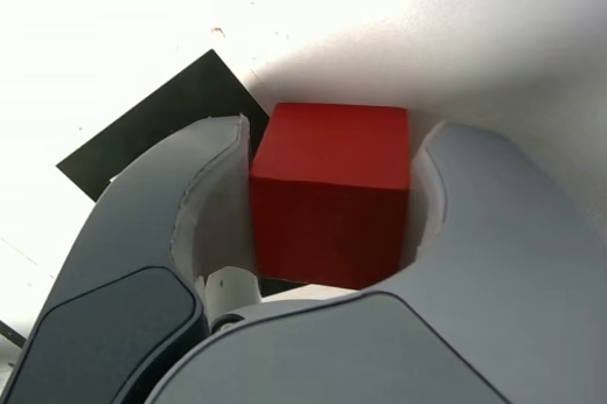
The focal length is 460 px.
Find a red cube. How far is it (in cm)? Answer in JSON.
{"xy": [334, 192], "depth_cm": 11.1}
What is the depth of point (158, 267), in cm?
7.6
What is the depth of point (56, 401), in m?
0.060
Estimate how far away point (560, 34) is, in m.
0.114
